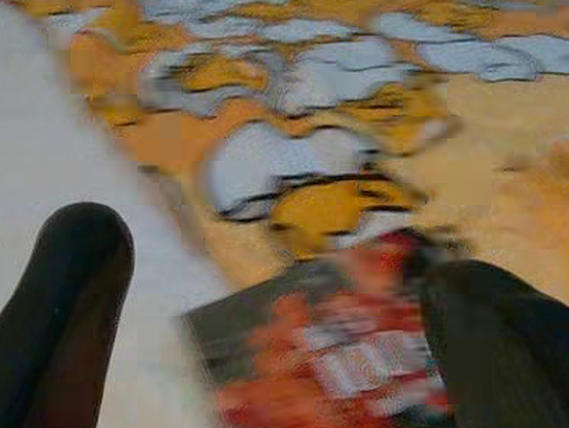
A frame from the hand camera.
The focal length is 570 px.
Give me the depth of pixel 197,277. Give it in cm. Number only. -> 34.4
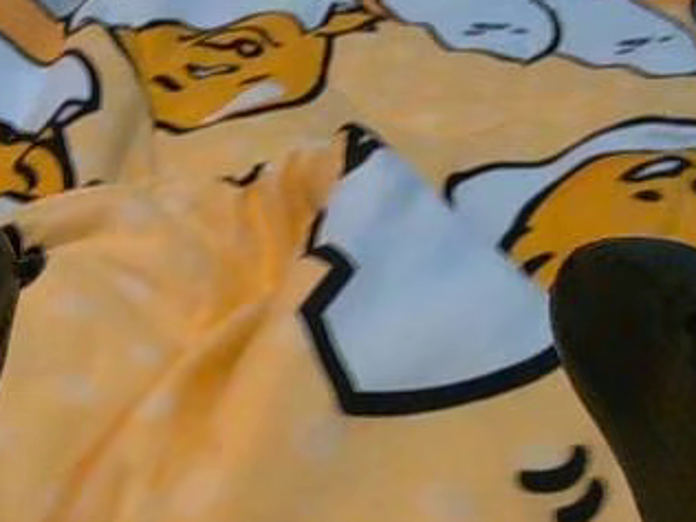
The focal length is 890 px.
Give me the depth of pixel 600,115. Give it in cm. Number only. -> 46.2
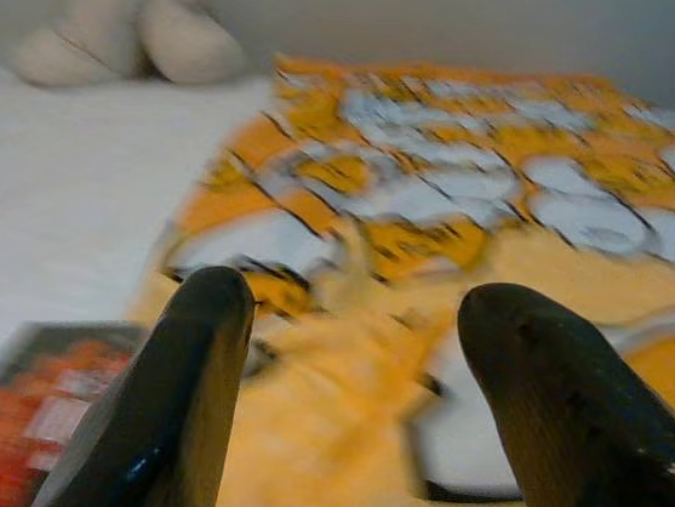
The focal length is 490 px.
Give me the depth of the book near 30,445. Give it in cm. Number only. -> 23.6
